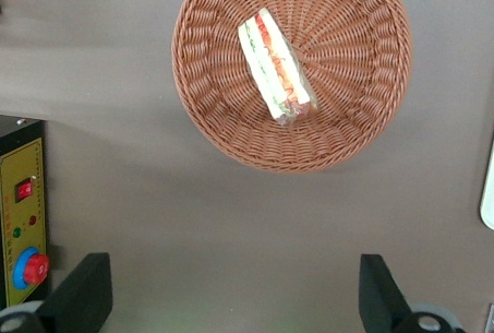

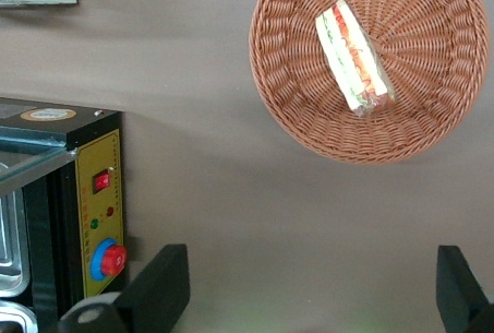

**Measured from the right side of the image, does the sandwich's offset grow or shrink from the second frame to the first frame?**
grow

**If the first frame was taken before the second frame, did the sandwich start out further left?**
yes

